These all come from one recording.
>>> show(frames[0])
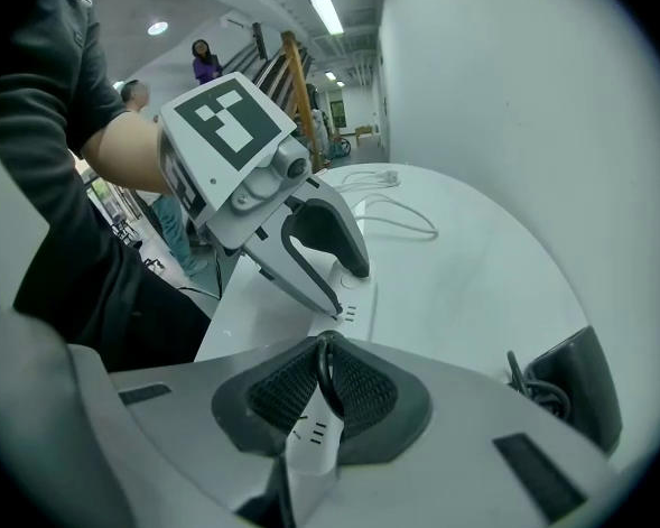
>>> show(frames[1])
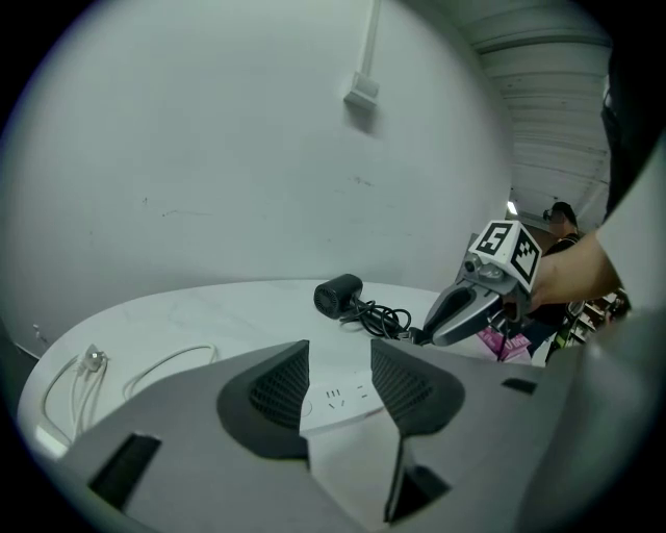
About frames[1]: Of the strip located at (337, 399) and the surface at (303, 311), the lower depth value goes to the strip located at (337, 399).
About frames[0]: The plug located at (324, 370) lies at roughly 9.7 cm from the camera.
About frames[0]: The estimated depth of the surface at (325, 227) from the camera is 16.8 cm.
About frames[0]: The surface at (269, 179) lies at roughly 10.7 cm from the camera.
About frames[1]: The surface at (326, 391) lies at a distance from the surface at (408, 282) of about 65.9 cm.
